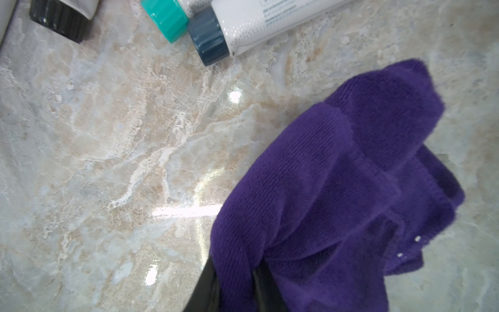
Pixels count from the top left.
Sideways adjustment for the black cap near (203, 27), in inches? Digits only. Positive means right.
-1.0
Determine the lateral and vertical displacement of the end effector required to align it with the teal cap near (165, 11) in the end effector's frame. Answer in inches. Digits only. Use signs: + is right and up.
[-1.9, 4.5]
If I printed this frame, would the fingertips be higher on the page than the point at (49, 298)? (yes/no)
yes
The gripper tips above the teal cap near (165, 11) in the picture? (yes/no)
no
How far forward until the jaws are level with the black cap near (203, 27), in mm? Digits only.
66
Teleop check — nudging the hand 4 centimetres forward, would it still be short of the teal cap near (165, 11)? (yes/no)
yes
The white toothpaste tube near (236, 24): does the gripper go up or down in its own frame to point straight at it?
up
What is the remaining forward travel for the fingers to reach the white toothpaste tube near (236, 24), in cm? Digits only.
6.7
